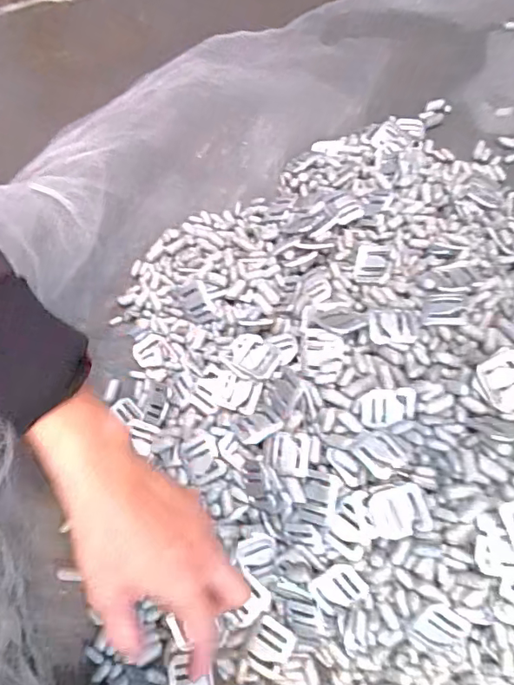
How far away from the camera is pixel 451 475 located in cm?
33.3

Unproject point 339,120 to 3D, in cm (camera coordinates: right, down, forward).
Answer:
(8.5, -23.2, 54.0)

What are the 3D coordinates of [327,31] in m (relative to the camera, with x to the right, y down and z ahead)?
(0.080, -0.353, 0.588)

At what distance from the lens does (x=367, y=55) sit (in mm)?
573

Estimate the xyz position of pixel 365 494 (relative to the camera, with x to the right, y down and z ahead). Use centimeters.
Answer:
(7.3, 10.2, 34.7)

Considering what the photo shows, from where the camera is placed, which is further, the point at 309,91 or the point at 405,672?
the point at 309,91

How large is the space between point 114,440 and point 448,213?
0.334 m

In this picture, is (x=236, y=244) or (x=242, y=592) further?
(x=236, y=244)

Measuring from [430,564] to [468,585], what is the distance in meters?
0.025

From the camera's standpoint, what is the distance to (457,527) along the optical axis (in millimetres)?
329

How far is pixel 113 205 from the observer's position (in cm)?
44.5

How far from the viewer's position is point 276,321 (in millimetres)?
413

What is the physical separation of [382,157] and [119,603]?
43.7 centimetres

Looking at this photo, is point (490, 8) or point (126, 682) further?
point (490, 8)

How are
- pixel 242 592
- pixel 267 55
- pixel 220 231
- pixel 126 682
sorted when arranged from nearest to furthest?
pixel 242 592 < pixel 126 682 < pixel 220 231 < pixel 267 55

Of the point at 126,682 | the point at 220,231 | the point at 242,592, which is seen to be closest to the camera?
the point at 242,592

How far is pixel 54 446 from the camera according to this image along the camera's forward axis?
0.892 ft

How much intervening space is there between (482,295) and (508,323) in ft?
0.097

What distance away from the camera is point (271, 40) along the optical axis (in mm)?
562

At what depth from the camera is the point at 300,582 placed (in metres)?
0.359

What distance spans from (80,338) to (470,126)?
1.515 ft

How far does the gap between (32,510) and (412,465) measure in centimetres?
29.2

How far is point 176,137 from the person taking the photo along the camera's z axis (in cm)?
49.5
